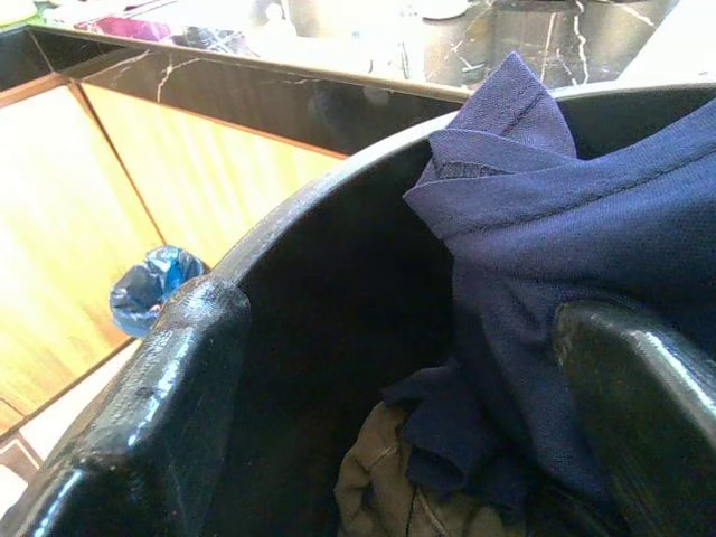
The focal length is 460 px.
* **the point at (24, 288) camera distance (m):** 0.913
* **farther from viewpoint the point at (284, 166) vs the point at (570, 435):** point at (284, 166)
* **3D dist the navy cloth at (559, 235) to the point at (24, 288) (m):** 1.094
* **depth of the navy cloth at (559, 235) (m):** 0.099
